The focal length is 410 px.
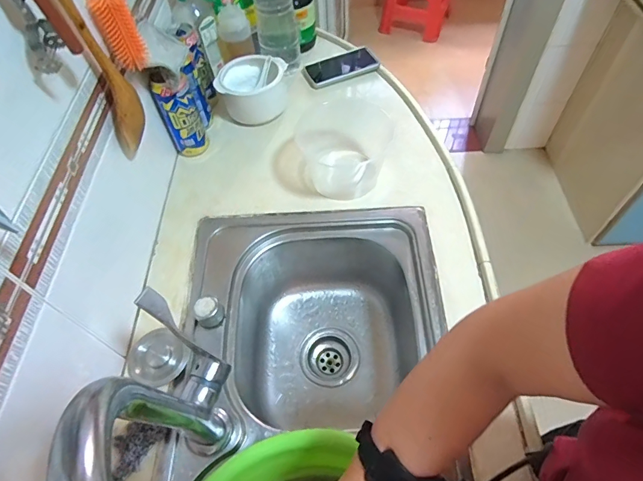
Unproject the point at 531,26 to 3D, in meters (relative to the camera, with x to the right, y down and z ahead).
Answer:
(0.716, -0.732, 1.405)

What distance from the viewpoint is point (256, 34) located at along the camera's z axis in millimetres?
878

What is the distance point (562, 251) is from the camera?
145.6 centimetres

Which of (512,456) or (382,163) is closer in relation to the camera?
(512,456)

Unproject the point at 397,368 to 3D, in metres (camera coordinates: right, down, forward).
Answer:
(0.133, 0.227, 0.726)

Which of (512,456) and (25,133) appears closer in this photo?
(25,133)

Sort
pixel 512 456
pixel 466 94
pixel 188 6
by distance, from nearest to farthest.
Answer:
pixel 512 456 < pixel 188 6 < pixel 466 94

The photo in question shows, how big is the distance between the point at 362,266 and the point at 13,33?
58.6 cm

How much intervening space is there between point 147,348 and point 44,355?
0.140m

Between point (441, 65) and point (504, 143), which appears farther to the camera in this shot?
point (441, 65)

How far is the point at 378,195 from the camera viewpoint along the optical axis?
2.435 ft

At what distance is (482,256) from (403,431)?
390 millimetres

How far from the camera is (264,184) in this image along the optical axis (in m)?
0.753

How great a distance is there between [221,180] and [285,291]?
250 mm

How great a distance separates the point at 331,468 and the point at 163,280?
384 millimetres

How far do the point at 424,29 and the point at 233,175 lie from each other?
1764 mm

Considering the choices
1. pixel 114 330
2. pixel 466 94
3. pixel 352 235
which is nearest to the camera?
pixel 114 330

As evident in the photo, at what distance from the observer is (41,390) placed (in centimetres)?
56.0

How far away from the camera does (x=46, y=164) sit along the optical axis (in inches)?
17.84

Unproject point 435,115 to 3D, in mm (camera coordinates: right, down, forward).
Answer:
(560, -613, 2020)

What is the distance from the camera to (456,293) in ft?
2.037

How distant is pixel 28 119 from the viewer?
0.433 metres

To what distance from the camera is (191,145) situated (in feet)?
2.566
